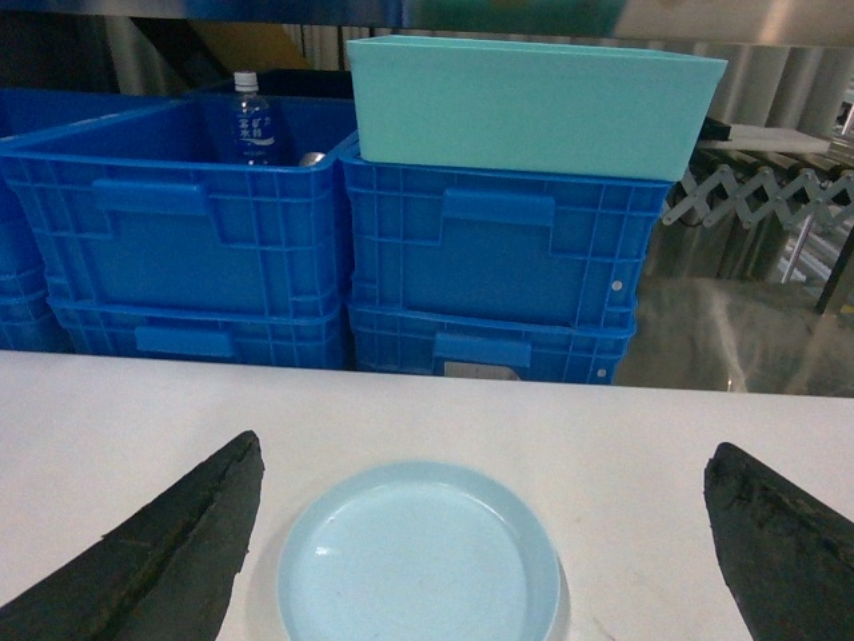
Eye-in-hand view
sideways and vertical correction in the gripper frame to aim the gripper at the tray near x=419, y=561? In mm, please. Left by 22 millimetres; down by 255 millimetres
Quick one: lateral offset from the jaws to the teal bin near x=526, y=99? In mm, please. Right by 63 millimetres
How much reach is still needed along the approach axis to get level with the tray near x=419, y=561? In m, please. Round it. Roughly 0.16 metres
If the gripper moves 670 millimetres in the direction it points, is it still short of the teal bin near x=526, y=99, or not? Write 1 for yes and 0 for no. 0
